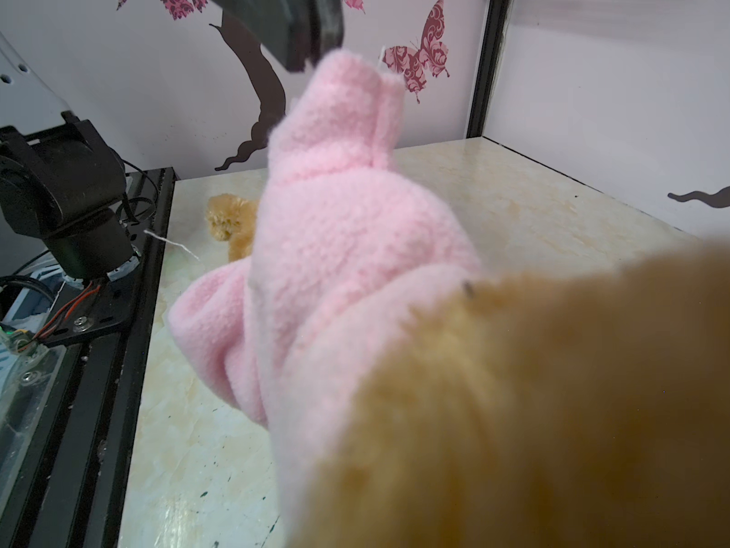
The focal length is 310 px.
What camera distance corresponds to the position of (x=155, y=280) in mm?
369

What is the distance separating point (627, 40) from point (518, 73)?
222 millimetres

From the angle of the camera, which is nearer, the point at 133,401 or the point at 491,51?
the point at 133,401

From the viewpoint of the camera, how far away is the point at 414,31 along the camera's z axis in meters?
0.636

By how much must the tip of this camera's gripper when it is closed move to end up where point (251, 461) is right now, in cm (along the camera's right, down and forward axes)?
(-8.3, 7.6, 13.0)

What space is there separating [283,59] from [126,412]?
0.934 ft

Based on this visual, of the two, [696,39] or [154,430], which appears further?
[696,39]

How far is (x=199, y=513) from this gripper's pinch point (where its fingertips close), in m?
0.180

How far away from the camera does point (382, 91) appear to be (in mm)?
75

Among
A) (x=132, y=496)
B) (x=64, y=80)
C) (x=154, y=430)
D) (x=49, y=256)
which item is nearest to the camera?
(x=132, y=496)

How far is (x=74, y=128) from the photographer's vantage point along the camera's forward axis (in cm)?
28.4

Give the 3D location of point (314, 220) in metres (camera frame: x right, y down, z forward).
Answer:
(-0.011, -0.011, 0.065)

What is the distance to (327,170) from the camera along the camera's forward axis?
7.0 centimetres

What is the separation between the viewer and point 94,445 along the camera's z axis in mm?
237

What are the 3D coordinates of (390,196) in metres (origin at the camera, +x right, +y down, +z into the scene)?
(0.006, -0.016, 0.065)

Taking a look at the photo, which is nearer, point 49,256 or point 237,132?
point 49,256

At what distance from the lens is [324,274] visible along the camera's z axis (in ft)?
0.205

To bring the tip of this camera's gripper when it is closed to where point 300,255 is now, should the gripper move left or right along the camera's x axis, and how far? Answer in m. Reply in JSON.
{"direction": "left", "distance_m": 0.017}

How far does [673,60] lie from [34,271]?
913 mm

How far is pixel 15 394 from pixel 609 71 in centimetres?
86.9

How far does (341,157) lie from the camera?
7.0cm

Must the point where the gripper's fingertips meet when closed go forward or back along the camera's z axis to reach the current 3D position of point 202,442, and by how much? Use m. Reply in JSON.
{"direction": "forward", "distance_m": 0.140}

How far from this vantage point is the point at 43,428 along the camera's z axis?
0.243m

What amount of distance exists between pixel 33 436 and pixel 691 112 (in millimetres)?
832

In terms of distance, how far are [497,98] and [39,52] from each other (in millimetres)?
870

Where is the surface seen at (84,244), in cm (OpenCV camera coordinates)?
(-27.2, -2.8, 31.2)

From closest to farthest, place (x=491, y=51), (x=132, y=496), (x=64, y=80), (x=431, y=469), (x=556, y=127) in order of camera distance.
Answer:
(x=431, y=469)
(x=132, y=496)
(x=64, y=80)
(x=556, y=127)
(x=491, y=51)
